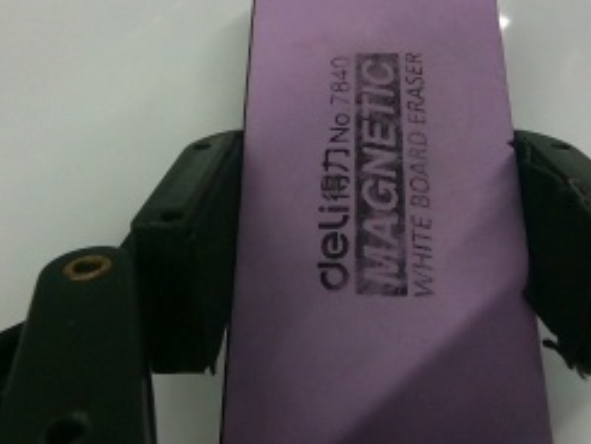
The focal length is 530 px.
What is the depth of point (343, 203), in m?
0.085
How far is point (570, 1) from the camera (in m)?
0.136
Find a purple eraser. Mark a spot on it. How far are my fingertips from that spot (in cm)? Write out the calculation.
Where the fingertips would meet: at (370, 189), depth: about 11.4 cm
Purple eraser: at (384, 339), depth: about 7.8 cm
Ahead = object depth - fingertip depth = 7.8 - 11.4 = -3.6 cm
Right of the fingertips: about -0.1 cm
Down from the fingertips: about 2.0 cm
Straight-line distance = sqrt(ahead^2 + right^2 + down^2) = sqrt((-3.6)^2 + (-0.1)^2 + 2.0^2) = 4.1 cm
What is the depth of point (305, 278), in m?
0.081
